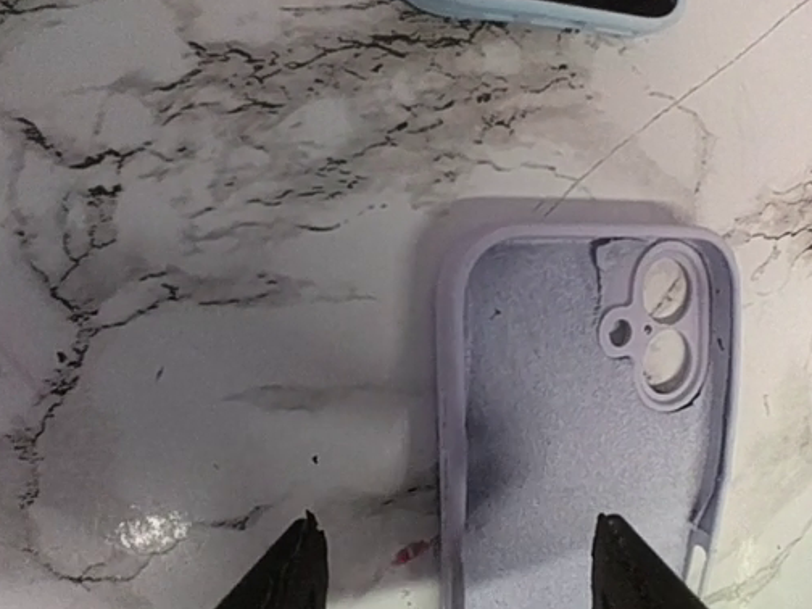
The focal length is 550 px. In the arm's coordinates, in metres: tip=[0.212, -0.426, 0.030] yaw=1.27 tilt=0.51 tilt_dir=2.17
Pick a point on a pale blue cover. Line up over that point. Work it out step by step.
Pale blue cover: at (484, 5)
Where the gripper would land: (428, 503)
Error right in the image ≈ 0.011 m
Error up in the image ≈ 0.104 m
Image right, in the arm's axes = (cos(yaw), sin(yaw)) = (cos(1.27), sin(1.27)) = (0.296, 0.955)
Image up, in the arm's axes = (-sin(yaw), cos(yaw)) = (-0.955, 0.296)
Move = error right · image right + error up · image up = 0.011 · (0.296, 0.955) + 0.104 · (-0.955, 0.296) = (-0.096, 0.041) m
Goal = tip + move = (0.212, -0.426) + (-0.096, 0.041) = (0.116, -0.385) m
Distance to move = √((-0.096)² + 0.041²) = 0.104 m
Lined up before the move (within 0.02 m)? 0.104 ≥ 0.02, so no
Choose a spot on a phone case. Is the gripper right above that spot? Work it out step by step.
Phone case: at (571, 511)
Where the gripper would land: (428, 503)
Error right in the image ≈ 0.036 m
Error up in the image ≈ -0.010 m
Image right, in the arm's axes = (cos(yaw), sin(yaw)) = (cos(1.27), sin(1.27)) = (0.296, 0.955)
Image up, in the arm's axes = (-sin(yaw), cos(yaw)) = (-0.955, 0.296)
Move = error right · image right + error up · image up = 0.036 · (0.296, 0.955) + (-0.010) · (-0.955, 0.296) = (0.020, 0.031) m
Goal = tip + move = (0.212, -0.426) + (0.020, 0.031) = (0.232, -0.395) m
Distance to move = √(0.020² + 0.031²) = 0.037 m
Lined up (within 0.02 m)? 0.037 ≥ 0.02, so no
